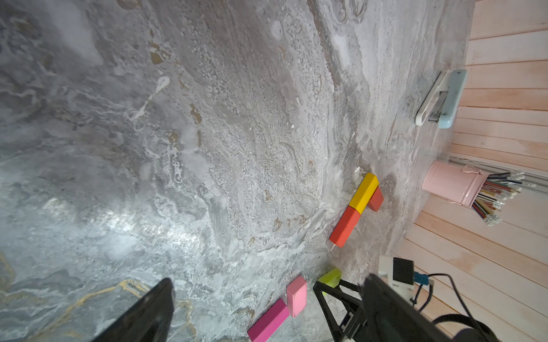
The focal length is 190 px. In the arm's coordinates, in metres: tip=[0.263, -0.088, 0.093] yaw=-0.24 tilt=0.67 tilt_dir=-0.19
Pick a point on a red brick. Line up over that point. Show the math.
Red brick: at (345, 227)
Where the gripper would land: (206, 208)
Offset right in the picture ≈ 0.200 m
Offset up in the picture ≈ -0.109 m
Picture right, in the arm's axes = (cos(yaw), sin(yaw)) = (cos(-0.24), sin(-0.24)) = (0.971, -0.238)
Picture up, in the arm's axes = (-sin(yaw), cos(yaw)) = (0.238, 0.971)
Move = offset right × picture right + offset up × picture up = 0.200 × (0.971, -0.238) + (-0.109) × (0.238, 0.971) = (0.168, -0.153) m
Goal = tip + move = (0.263, -0.088) + (0.168, -0.153) = (0.431, -0.241) m
Distance to move = √(0.168² + (-0.153)²) = 0.227 m
Lined up before the move (within 0.02 m)? 0.227 ≥ 0.02, so no
